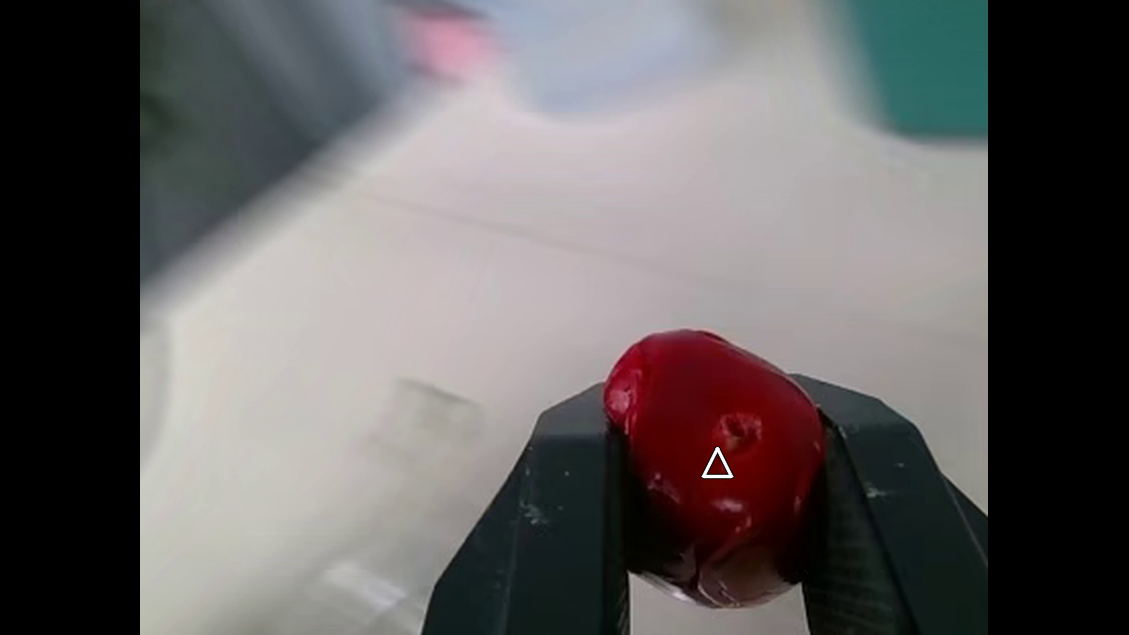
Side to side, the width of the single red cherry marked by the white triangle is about 0.018 meters.
